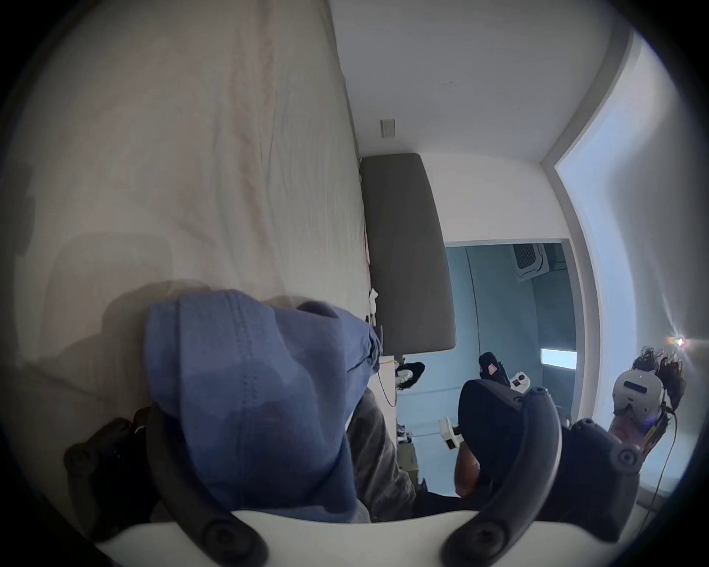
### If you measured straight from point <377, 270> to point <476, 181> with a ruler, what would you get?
1.10 m

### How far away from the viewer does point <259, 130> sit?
0.12 m

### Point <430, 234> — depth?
1.26 m

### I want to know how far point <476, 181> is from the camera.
1.35 m

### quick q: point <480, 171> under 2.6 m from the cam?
Yes

